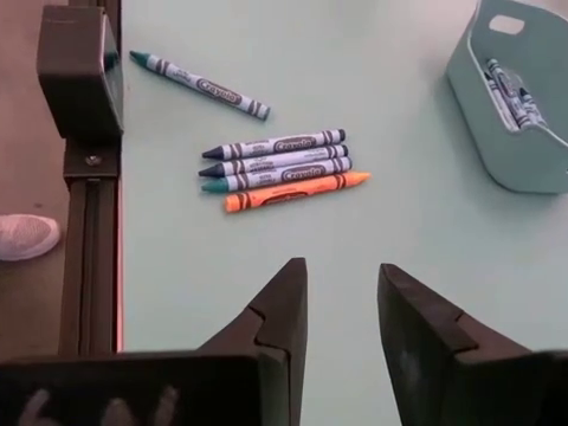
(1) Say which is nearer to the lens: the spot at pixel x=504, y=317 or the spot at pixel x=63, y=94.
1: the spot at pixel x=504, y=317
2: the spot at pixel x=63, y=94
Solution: 2: the spot at pixel x=63, y=94
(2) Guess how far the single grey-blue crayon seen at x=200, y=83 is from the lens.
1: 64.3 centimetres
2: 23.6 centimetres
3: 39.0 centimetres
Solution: 2: 23.6 centimetres
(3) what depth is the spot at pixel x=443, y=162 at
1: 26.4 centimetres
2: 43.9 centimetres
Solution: 1: 26.4 centimetres
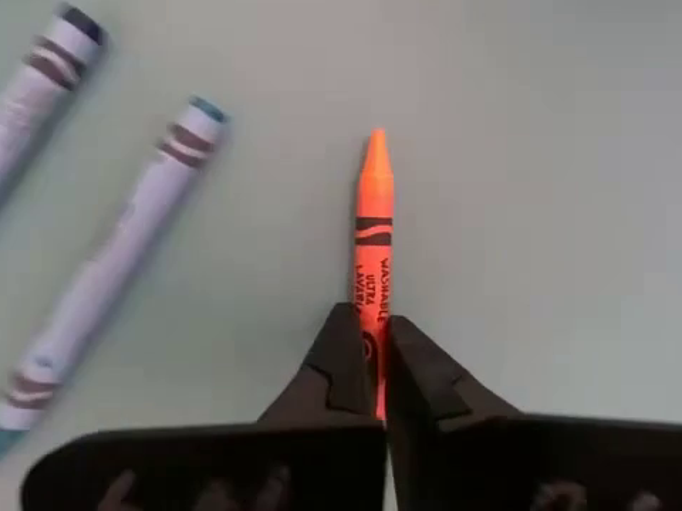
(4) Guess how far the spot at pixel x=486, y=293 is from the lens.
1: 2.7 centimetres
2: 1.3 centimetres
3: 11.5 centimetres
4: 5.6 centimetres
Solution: 3: 11.5 centimetres
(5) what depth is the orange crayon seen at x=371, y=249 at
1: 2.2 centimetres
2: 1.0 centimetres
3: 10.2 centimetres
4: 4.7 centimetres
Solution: 3: 10.2 centimetres
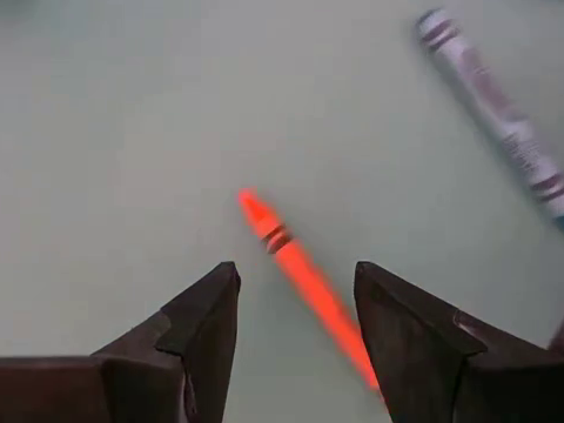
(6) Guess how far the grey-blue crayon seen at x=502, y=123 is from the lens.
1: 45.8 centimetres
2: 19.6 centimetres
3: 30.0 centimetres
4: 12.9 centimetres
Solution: 4: 12.9 centimetres
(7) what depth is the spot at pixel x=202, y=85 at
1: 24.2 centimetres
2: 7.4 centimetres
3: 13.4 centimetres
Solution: 3: 13.4 centimetres
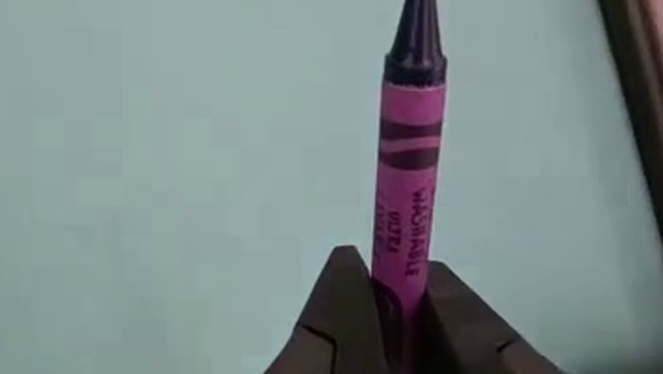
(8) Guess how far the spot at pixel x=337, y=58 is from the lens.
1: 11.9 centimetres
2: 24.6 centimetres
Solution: 2: 24.6 centimetres
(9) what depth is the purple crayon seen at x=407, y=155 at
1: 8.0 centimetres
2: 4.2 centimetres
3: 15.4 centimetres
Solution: 1: 8.0 centimetres
